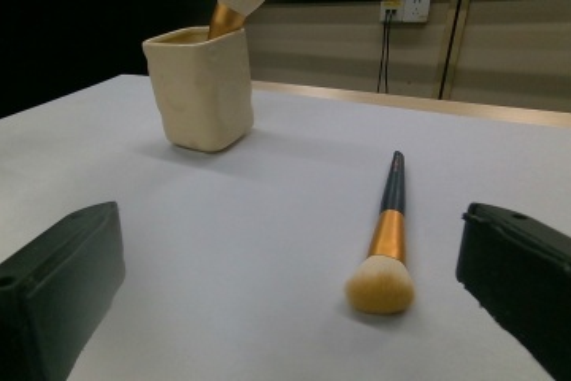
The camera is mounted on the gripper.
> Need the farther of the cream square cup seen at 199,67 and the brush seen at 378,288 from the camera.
the cream square cup
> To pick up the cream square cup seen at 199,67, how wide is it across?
9.5cm
